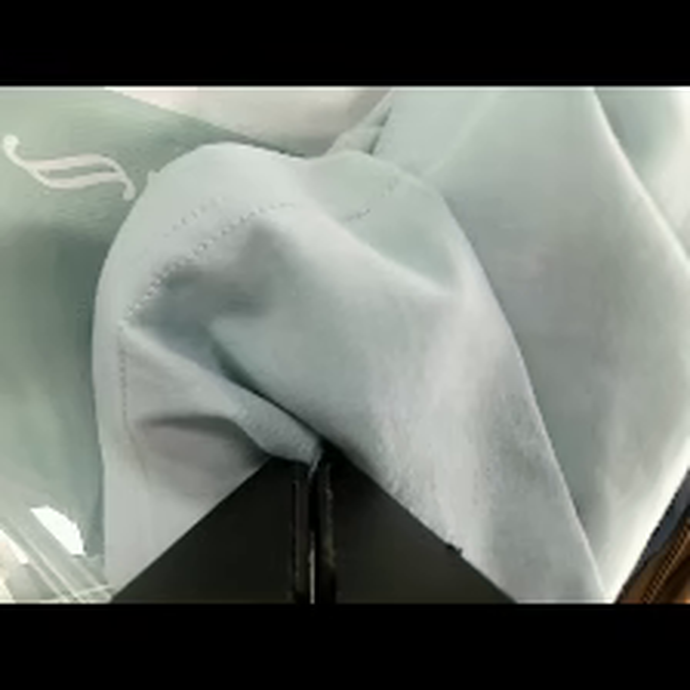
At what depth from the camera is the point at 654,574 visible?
602mm

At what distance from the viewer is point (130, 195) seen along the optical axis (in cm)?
17.8

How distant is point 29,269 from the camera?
0.17 metres

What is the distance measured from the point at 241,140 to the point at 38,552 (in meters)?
0.12

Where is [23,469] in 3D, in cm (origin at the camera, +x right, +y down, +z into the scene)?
(-7.4, 2.8, 18.2)

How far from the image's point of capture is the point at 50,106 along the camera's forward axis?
6.18 inches

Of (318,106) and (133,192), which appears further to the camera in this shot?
(318,106)

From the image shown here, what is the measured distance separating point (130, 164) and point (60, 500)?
8.8cm

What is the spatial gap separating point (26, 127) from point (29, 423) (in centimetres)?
6.9

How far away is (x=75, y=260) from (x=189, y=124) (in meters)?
0.04

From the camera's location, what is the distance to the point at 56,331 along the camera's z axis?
17.6cm

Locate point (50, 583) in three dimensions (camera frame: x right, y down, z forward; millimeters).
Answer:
(-73, 61, 200)

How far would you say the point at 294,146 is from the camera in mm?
208

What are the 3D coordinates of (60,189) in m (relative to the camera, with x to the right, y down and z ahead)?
(-0.058, -0.037, 0.165)

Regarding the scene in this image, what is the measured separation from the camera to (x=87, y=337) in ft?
0.60

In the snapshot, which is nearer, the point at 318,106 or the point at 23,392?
the point at 23,392

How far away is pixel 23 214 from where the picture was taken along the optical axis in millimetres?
161

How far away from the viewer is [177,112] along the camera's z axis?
17.8cm

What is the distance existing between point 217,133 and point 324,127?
3.8 cm

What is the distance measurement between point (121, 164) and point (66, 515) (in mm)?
93
